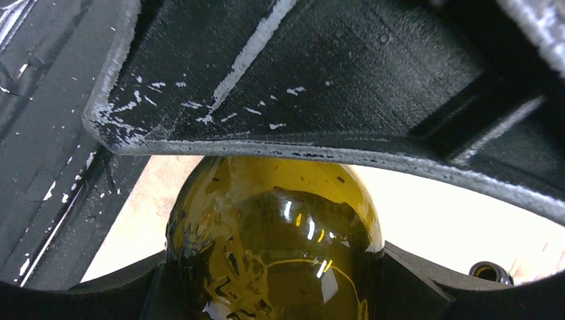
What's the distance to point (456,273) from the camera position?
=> Looks like 8.3 centimeters.
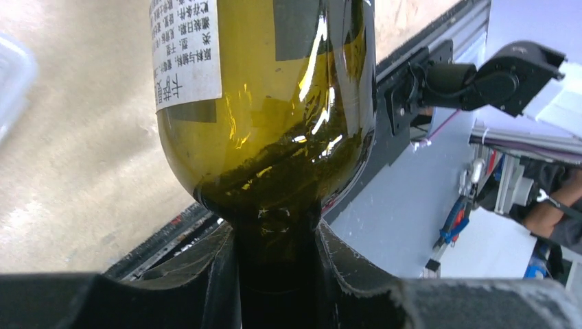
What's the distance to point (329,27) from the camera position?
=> Looks like 7.8 centimeters.
